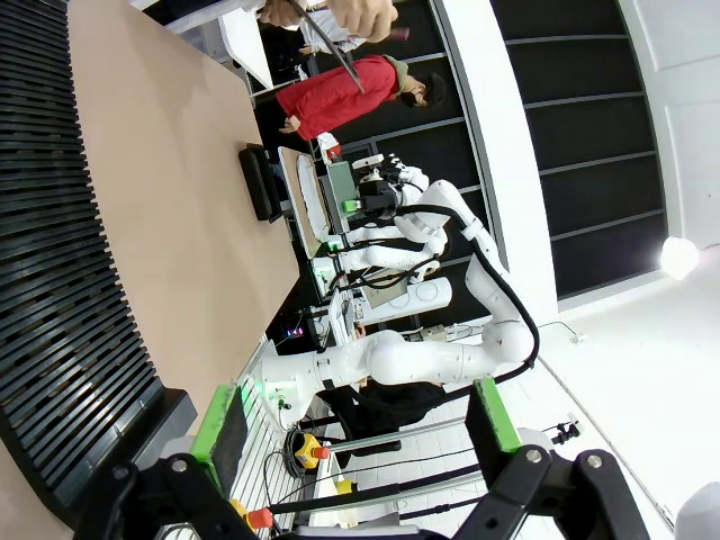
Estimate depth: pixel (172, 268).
0.5 m.

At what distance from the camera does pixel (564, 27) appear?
4.1 m.

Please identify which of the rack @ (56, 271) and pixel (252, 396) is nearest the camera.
The rack @ (56, 271).

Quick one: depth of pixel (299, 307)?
2.2 m.

